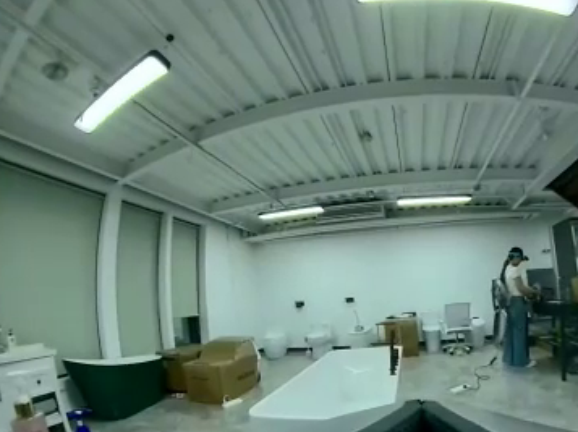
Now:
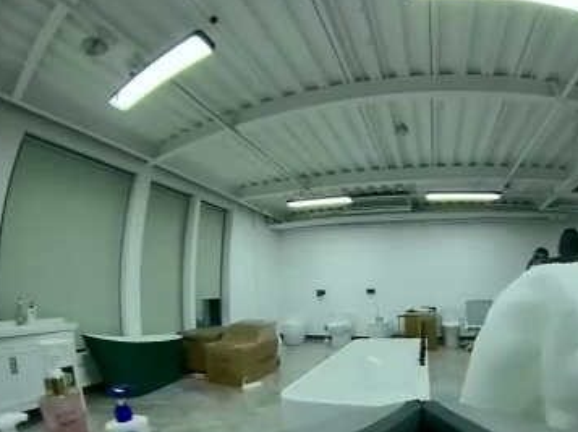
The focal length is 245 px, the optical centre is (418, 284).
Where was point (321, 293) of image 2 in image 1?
[300, 304]
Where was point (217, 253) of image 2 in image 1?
[193, 269]
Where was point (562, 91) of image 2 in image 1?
[522, 90]
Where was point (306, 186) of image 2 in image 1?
[277, 198]
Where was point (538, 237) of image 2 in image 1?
[512, 236]
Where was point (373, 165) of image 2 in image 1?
[341, 174]
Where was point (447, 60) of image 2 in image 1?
[404, 65]
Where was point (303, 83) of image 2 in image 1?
[263, 95]
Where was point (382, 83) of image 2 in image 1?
[341, 91]
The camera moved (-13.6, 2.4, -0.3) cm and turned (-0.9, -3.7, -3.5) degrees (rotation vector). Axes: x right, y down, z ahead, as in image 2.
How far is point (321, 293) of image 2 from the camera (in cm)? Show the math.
In image 1: (300, 304)
Lens distortion: too large to triangulate
Depth by eye ≈ 527.2 cm
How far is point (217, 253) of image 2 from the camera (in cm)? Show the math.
In image 1: (193, 269)
Lens distortion: too large to triangulate
Depth by eye ≈ 368.3 cm
